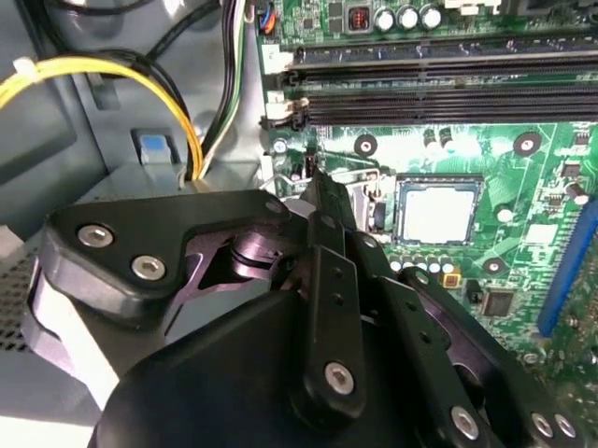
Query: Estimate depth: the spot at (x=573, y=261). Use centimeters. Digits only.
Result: 19.3
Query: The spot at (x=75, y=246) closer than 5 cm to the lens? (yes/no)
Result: No
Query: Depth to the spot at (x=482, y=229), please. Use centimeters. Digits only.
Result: 20.2
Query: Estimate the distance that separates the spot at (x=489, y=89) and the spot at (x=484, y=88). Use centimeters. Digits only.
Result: 0.2
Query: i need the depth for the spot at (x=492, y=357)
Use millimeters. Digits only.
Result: 95
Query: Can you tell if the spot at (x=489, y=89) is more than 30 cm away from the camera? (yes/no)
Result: No
